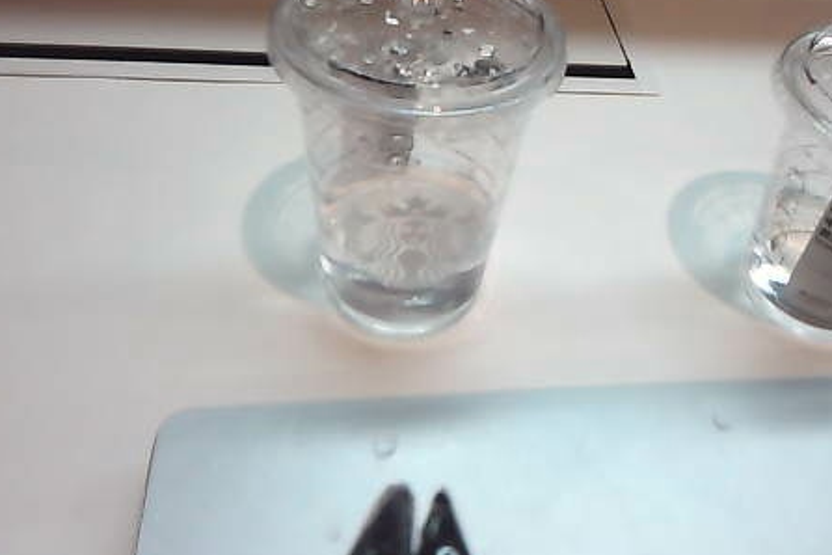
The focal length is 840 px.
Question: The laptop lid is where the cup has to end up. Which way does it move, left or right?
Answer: right

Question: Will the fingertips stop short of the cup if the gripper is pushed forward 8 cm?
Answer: yes

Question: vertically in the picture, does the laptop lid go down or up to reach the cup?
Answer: up

